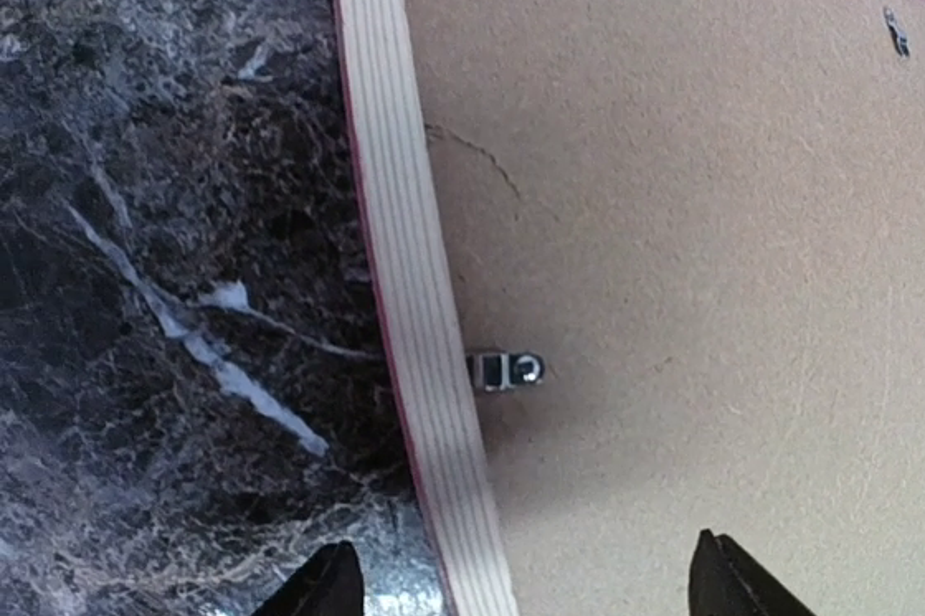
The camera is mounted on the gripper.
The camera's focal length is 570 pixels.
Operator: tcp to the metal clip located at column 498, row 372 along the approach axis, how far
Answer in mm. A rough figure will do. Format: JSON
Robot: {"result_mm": 40}
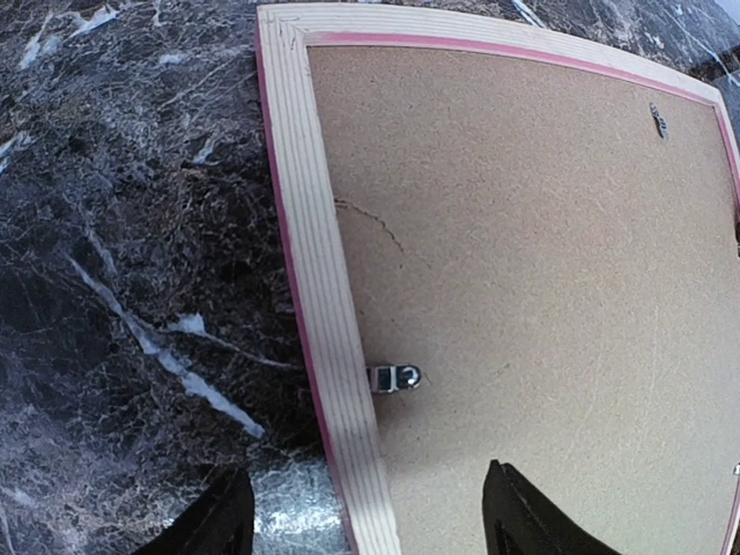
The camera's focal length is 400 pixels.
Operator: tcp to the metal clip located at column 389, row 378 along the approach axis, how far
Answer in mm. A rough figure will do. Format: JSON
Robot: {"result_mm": 31}
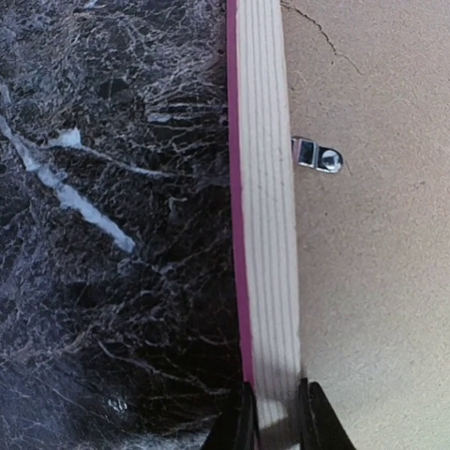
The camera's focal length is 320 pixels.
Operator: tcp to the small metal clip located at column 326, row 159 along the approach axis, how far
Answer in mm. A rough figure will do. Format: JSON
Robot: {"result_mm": 38}
